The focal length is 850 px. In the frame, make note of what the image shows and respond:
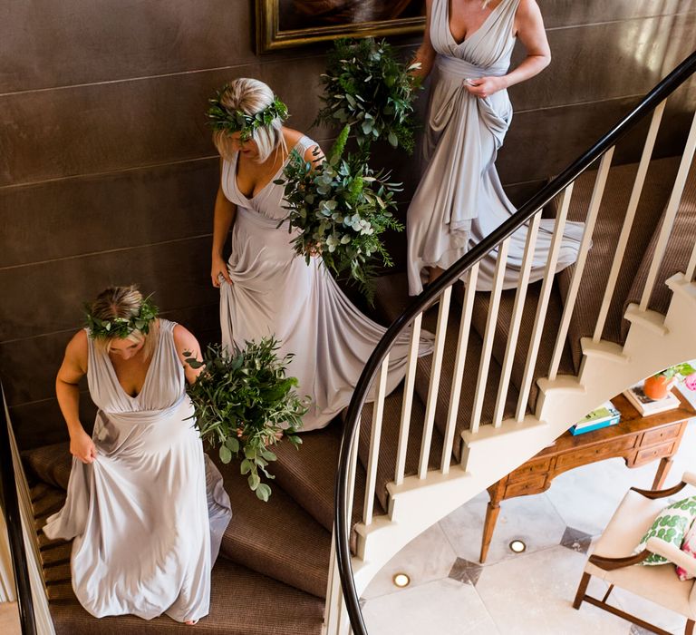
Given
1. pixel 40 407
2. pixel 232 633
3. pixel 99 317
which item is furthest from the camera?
pixel 40 407

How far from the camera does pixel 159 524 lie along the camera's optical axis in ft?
11.8

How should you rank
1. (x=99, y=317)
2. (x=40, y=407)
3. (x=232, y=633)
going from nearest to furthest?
1. (x=99, y=317)
2. (x=232, y=633)
3. (x=40, y=407)

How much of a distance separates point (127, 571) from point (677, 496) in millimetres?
3329

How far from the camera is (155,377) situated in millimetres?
3410

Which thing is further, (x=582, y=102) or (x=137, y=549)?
(x=582, y=102)

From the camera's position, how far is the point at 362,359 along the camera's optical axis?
13.3ft

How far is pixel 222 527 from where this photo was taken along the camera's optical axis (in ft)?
12.8

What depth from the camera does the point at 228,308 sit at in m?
3.91

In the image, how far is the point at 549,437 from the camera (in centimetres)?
362

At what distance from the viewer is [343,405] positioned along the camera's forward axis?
401cm

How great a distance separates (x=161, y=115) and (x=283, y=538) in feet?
6.44

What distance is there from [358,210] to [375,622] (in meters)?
2.54

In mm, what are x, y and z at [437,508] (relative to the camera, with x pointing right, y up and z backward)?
(384, -821, -3641)

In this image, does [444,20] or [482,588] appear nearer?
[444,20]

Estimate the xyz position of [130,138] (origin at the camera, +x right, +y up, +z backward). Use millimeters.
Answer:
(-945, 776, -3670)

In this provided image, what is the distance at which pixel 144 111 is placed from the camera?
3.62 metres

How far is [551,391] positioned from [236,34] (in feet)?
6.52

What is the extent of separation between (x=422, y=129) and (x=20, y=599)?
264 cm

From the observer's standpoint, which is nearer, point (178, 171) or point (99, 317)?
point (99, 317)

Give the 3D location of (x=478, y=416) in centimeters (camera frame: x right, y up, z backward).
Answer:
(53, -40, -342)

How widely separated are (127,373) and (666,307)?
214cm

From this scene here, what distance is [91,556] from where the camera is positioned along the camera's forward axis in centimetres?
370
